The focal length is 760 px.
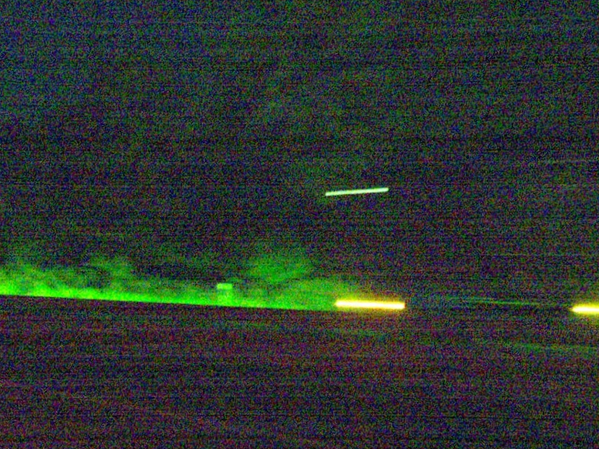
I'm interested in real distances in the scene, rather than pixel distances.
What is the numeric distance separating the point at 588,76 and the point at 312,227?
85.3 ft

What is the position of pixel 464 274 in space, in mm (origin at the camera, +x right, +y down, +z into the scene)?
(3182, 962, 15015)

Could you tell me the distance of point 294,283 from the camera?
34384 millimetres

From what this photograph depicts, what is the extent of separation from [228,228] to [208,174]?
769 centimetres

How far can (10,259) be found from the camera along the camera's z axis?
4944cm

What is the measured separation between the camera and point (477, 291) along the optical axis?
584 inches

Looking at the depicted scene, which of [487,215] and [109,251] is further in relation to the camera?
[109,251]

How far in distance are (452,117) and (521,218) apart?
26.9 meters

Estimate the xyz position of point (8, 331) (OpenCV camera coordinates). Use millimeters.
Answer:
(-4094, 1461, 10362)

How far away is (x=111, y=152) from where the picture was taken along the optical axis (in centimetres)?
5550

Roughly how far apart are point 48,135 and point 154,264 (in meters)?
25.9

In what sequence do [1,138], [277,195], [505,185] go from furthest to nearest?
[1,138], [277,195], [505,185]

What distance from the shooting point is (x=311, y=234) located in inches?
2034

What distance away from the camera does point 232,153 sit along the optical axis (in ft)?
164

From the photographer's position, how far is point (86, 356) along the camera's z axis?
386 inches

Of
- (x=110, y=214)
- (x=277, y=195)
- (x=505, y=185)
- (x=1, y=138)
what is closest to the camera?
(x=505, y=185)

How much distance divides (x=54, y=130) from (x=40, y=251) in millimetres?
20912

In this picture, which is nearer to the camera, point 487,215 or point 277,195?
point 487,215

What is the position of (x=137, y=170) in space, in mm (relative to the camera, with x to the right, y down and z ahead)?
(-13562, -4387, 62365)

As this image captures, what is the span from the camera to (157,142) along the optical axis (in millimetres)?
55365

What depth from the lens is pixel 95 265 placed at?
47788 mm

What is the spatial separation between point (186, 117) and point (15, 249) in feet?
52.4

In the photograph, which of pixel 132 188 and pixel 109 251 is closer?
pixel 109 251
